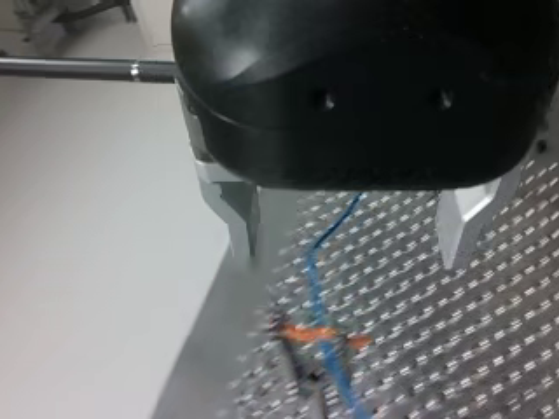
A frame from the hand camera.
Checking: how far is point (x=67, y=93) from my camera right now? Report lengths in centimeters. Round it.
Somewhere near 201 centimeters.
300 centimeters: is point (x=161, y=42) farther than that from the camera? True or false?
False
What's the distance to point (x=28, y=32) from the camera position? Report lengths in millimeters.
That's 2087 millimeters.
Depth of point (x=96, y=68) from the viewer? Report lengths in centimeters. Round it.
Roughly 77 centimeters.
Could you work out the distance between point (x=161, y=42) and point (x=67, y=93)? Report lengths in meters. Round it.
Best guess: 0.40 meters.
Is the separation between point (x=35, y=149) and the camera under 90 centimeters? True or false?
False
